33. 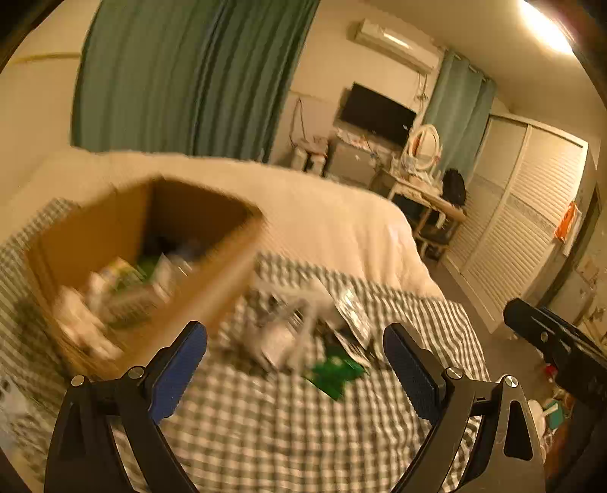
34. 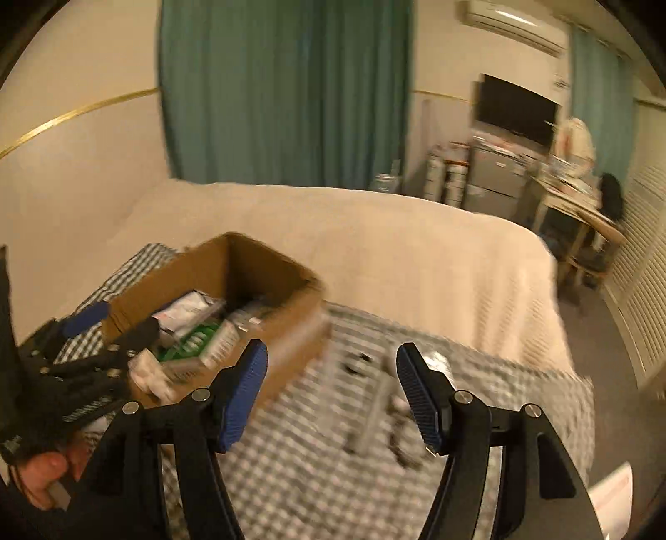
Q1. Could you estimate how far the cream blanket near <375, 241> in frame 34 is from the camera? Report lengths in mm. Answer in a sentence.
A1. The distance between the lens and the cream blanket near <375, 241> in frame 34 is 512mm.

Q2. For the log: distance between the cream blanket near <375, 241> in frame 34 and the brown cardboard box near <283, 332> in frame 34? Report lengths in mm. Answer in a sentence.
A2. Between the cream blanket near <375, 241> in frame 34 and the brown cardboard box near <283, 332> in frame 34, the distance is 316mm.

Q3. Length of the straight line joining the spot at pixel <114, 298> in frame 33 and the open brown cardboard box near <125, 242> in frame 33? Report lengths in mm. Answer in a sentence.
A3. Taking depth into account, the spot at pixel <114, 298> in frame 33 and the open brown cardboard box near <125, 242> in frame 33 are 172mm apart.

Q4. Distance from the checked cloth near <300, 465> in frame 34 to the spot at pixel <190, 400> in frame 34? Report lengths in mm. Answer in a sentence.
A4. The estimated distance from the checked cloth near <300, 465> in frame 34 to the spot at pixel <190, 400> in frame 34 is 262mm.

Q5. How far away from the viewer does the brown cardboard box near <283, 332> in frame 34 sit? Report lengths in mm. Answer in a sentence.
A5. In camera coordinates, the brown cardboard box near <283, 332> in frame 34 has a depth of 260mm.

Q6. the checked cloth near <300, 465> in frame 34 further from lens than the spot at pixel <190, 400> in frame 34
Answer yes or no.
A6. Yes

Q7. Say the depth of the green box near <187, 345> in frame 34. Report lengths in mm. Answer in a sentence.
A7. Relative to the camera, the green box near <187, 345> in frame 34 sits at a depth of 280mm.

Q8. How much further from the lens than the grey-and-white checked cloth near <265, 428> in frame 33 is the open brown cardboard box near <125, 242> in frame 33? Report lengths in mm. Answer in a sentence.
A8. The distance from the camera to the open brown cardboard box near <125, 242> in frame 33 minus the distance to the grey-and-white checked cloth near <265, 428> in frame 33 comes out to 94mm.

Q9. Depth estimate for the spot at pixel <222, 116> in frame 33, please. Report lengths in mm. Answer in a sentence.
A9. The spot at pixel <222, 116> in frame 33 has a depth from the camera of 1918mm.

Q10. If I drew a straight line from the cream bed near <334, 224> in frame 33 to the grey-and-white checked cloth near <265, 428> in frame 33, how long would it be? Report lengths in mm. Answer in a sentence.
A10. The distance separating the cream bed near <334, 224> in frame 33 and the grey-and-white checked cloth near <265, 428> in frame 33 is roughly 467mm.

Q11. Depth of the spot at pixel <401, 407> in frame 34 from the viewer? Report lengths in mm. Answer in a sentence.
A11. The camera sees the spot at pixel <401, 407> in frame 34 at a depth of 313mm.

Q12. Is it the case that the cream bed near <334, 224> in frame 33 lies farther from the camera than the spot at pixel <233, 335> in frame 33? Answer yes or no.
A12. Yes

